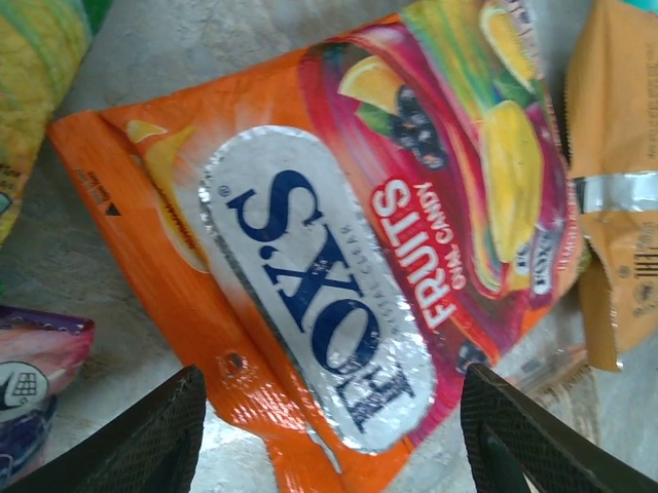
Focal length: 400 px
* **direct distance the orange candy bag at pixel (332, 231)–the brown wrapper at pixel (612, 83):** 15.2 cm.
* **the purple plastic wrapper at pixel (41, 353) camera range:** 7.9 cm.
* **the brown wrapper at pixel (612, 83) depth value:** 16.9 cm.
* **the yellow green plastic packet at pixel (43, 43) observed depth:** 7.2 cm.
